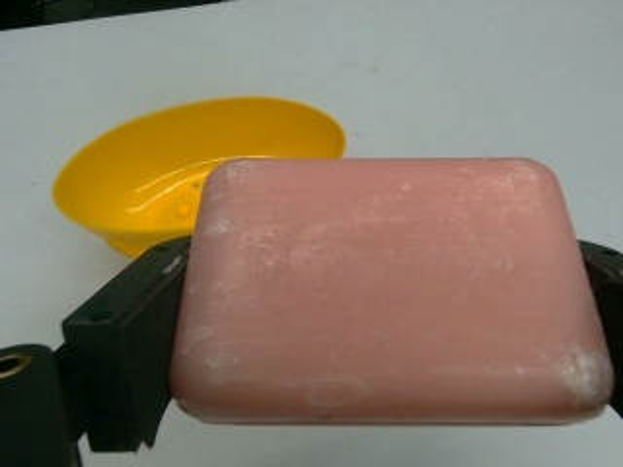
- Guess how far the surface at <548, 434> is from the lens. Report lengths in meters. Round it.
= 0.18
- Depth to the surface at <328, 353>, please. Report lengths in meters. Round it.
= 0.07
- Give me the depth of the surface at <106, 331>. Report lengths in meters. Round it.
= 0.06
- please estimate depth for the surface at <351, 226>
Report lengths in meters. Round it.
= 0.08
